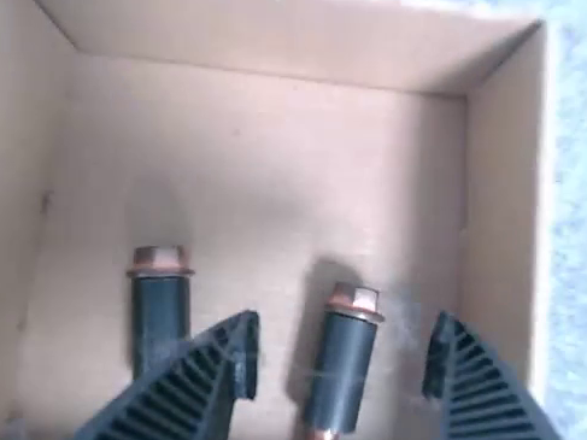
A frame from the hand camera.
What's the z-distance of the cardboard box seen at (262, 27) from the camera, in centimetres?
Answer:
16.7 cm
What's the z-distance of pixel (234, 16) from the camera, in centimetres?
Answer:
16.3 cm
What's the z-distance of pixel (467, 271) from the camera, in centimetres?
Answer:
18.1 cm
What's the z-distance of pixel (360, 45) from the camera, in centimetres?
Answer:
17.2 cm
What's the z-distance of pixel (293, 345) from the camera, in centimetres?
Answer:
18.2 cm
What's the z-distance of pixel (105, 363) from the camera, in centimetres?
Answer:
18.0 cm
